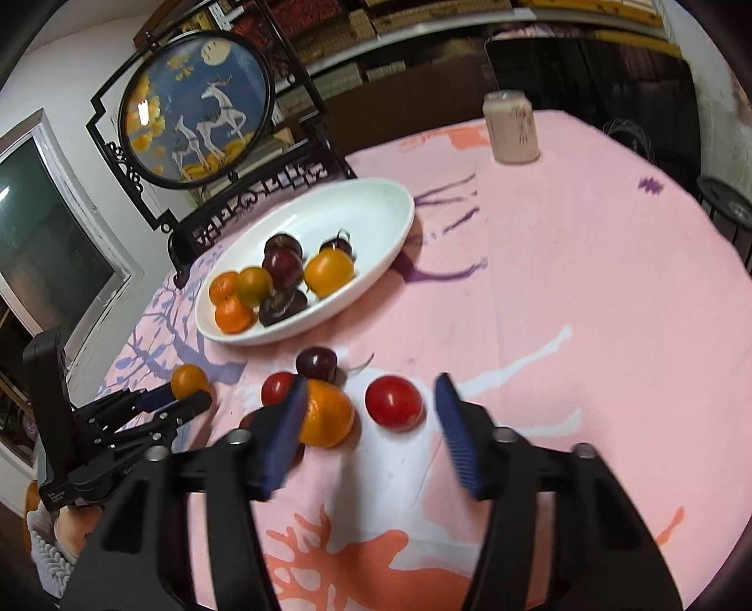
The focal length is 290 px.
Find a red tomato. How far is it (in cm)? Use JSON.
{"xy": [393, 399], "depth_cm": 13.7}
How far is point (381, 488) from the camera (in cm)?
12.7
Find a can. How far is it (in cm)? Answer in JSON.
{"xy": [507, 111], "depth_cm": 25.0}
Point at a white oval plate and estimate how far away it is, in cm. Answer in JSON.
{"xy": [374, 211], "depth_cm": 31.1}
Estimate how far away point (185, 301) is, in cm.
40.2
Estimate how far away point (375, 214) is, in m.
0.309
